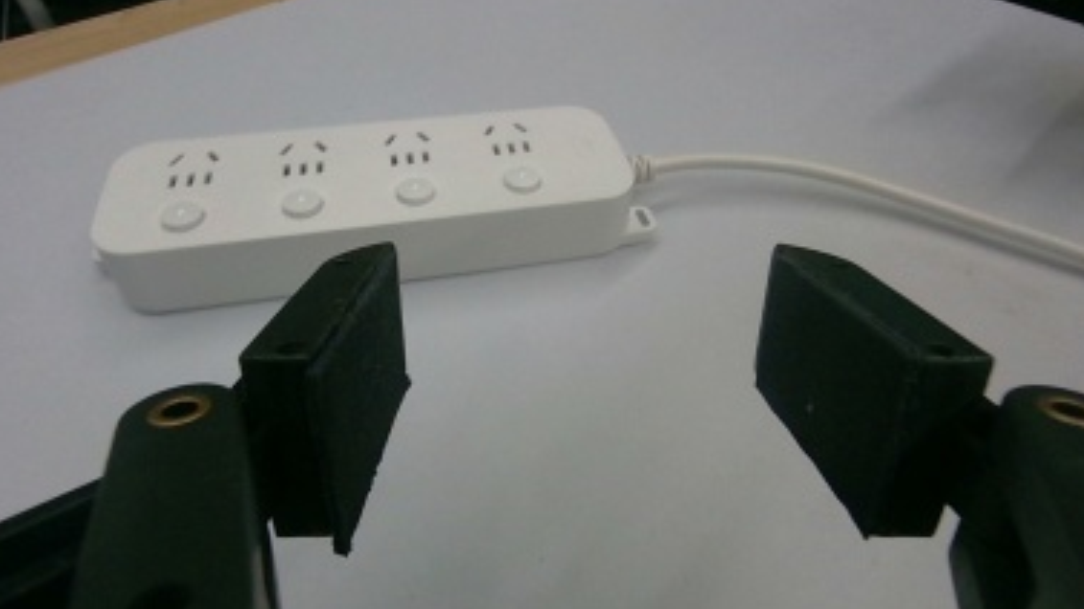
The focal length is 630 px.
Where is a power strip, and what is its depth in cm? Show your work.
Pixel: (493, 191)
Edge pixels: (92, 235), (631, 167)
Span in pixels = sqrt((631 - 92)^2 + (235 - 167)^2) = 543 px
Actual span ≈ 20.2 cm
Depth = focal length * actual span / span in pixels = 630 * 20.2 / 543 = 23.4 cm
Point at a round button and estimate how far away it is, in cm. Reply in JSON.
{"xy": [185, 214], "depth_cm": 22.4}
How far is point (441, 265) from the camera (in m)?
0.249
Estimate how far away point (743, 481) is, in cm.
20.1
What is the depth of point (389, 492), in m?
0.195
